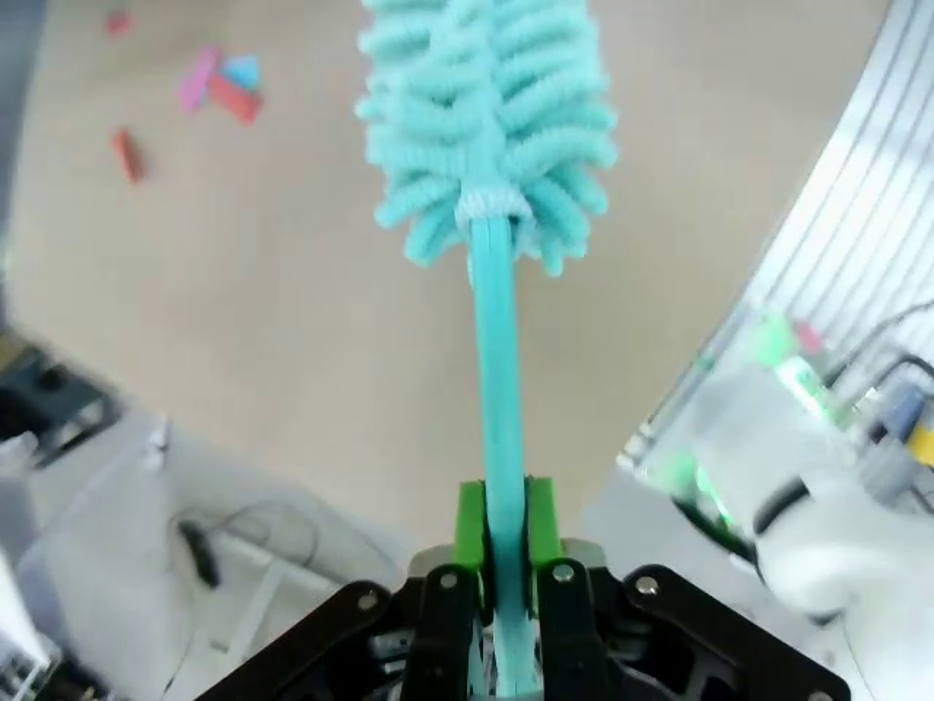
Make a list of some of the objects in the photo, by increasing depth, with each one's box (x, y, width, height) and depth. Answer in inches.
red block: [107, 10, 24, 27], 11.1 in
blue block: [220, 55, 41, 37], 11.9 in
pink block: [180, 48, 42, 64], 12.0 in
red block: [209, 74, 52, 50], 12.3 in
red block: [112, 129, 30, 54], 12.8 in

